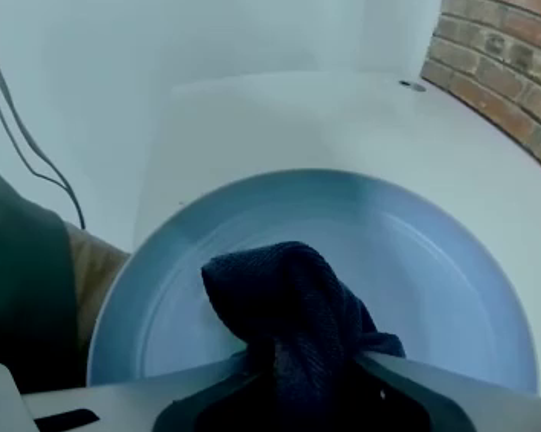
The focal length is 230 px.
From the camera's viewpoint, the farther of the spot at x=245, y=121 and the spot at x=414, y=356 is the spot at x=245, y=121.
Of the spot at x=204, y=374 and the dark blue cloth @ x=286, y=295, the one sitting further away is the dark blue cloth @ x=286, y=295.
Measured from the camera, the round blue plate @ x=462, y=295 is 11.3cm away.
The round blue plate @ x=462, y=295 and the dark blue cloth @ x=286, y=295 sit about 12.1cm from each other.
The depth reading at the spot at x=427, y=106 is 35.5cm.
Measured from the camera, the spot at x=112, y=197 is 60.7cm away.
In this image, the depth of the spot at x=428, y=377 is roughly 5.7cm.
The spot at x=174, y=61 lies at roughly 42.3cm from the camera.
